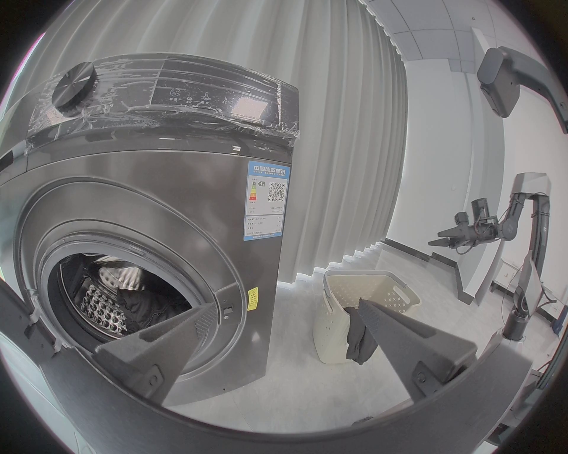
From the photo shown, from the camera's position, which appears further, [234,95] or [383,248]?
[383,248]

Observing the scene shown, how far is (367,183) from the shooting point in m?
1.251

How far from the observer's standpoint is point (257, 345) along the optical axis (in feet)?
1.065

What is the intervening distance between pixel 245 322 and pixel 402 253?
2330mm

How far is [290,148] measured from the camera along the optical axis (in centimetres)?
20.5

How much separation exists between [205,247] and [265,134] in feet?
0.541

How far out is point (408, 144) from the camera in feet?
5.312

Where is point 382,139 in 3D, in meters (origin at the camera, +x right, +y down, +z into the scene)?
(0.961, -0.847, 1.206)

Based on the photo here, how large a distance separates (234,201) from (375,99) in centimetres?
159.1

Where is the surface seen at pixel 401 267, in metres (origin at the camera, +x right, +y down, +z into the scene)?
(1.305, 0.451, 1.410)

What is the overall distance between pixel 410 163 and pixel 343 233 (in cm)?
160.8

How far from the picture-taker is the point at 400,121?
1.363m

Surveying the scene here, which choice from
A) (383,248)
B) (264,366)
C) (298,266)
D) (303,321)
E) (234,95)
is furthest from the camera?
(383,248)

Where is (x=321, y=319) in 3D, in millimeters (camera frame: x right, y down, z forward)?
(154, 385, 568)

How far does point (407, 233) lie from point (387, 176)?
100.7cm

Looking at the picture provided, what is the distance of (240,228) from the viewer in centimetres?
20.5

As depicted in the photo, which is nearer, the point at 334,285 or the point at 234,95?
the point at 234,95

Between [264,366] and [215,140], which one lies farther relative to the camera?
[264,366]

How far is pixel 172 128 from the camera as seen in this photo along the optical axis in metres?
0.119

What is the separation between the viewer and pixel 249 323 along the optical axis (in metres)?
0.281

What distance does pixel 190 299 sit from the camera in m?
0.199

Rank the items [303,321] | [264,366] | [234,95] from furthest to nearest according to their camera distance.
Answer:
[303,321] > [264,366] > [234,95]

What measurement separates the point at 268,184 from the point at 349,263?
142.1 centimetres
